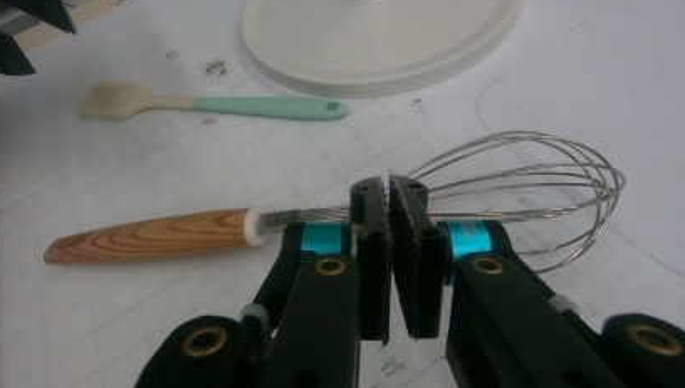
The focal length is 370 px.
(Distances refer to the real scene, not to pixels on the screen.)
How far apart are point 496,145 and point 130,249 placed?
0.631 feet

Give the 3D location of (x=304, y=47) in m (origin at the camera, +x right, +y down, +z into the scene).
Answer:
(-0.026, -0.100, 0.250)

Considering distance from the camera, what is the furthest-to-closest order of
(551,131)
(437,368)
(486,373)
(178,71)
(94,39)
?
(94,39) → (178,71) → (551,131) → (437,368) → (486,373)

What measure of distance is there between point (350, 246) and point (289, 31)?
0.229 m

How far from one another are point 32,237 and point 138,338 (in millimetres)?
110

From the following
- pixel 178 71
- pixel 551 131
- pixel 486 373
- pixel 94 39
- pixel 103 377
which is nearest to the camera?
pixel 486 373

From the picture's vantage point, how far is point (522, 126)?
0.635 ft

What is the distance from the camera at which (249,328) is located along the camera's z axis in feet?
0.195

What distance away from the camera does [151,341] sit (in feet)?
0.555

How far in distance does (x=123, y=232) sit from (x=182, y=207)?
34mm

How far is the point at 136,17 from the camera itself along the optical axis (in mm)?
346

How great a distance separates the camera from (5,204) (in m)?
0.240

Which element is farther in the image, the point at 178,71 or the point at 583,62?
the point at 178,71

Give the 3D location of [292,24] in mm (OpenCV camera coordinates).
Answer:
(-36, -125, 268)

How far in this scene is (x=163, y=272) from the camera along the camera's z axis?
0.617 ft

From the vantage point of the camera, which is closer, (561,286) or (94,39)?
(561,286)

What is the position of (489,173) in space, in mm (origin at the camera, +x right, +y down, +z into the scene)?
(74, -10, 182)

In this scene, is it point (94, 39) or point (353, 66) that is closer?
point (353, 66)

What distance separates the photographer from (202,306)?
6.83 inches

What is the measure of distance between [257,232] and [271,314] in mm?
104

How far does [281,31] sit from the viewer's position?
266 millimetres

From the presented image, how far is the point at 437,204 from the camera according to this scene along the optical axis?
17.9cm

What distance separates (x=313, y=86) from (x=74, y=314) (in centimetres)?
18.1
